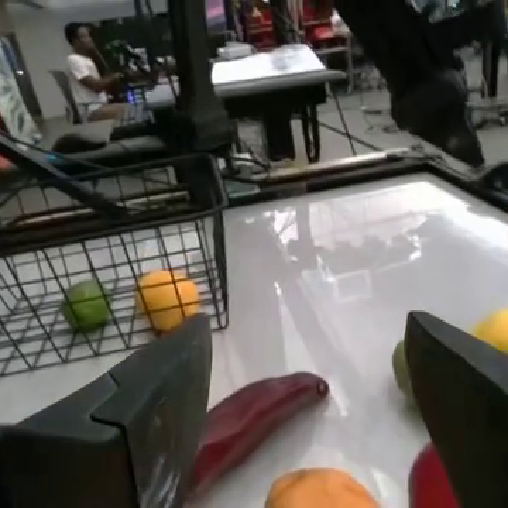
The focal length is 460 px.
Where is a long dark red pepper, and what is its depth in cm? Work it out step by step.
Pixel: (247, 416)
Edges: (226, 399), (262, 444)
Size in the image = √((262 − 226)² + (444 − 399)²) = 58 px
Physical size ≈ 3.5 cm
Distance from the camera = focal length × physical size ÷ size in the image = 460 × 3.5 ÷ 58 = 27.8 cm
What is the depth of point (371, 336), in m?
0.38
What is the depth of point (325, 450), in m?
0.28
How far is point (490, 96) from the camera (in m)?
4.29
